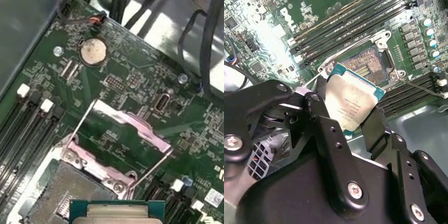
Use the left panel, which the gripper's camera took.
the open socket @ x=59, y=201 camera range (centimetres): 25.5
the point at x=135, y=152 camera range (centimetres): 26.3
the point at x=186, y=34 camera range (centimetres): 27.8
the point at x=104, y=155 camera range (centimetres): 26.1
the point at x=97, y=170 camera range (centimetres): 25.2
